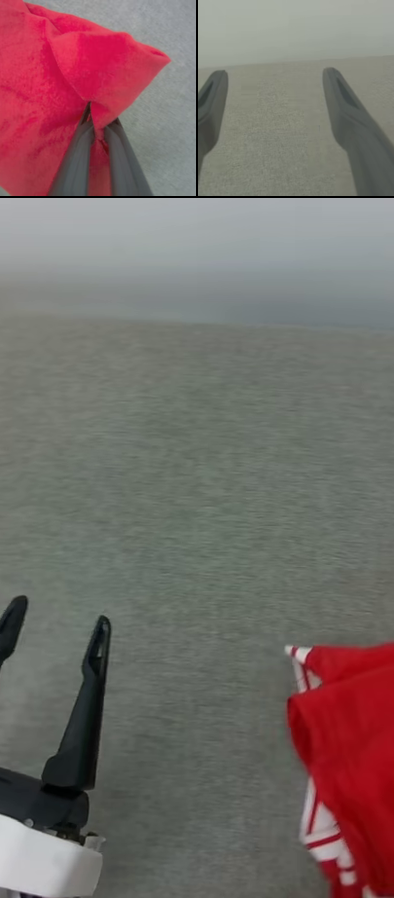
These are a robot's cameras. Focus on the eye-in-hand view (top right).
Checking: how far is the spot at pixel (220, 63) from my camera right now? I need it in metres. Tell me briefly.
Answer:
I'd estimate 0.607 metres.
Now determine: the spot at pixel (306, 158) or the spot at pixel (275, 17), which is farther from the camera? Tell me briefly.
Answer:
The spot at pixel (275, 17), it's more distant.
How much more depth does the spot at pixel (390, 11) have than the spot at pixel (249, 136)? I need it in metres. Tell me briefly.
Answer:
About 0.347 metres.
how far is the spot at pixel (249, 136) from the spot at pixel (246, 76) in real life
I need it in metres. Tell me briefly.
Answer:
Around 0.149 metres, point to point.
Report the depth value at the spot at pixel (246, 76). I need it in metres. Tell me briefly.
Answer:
About 0.405 metres.
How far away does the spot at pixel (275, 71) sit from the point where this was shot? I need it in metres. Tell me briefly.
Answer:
I'd estimate 0.419 metres.
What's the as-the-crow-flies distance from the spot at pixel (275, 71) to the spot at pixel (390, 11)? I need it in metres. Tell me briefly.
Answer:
~0.406 metres
